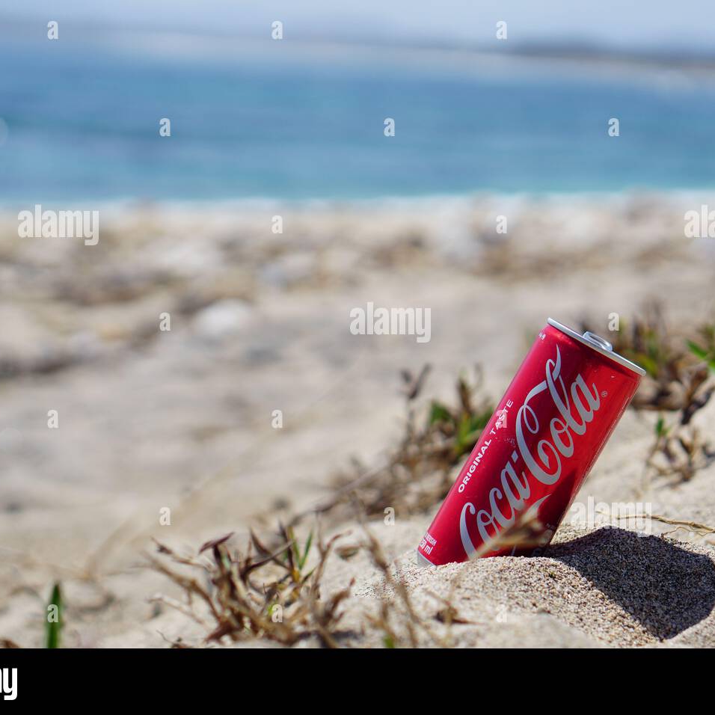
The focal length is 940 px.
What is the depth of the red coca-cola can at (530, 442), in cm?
42.6
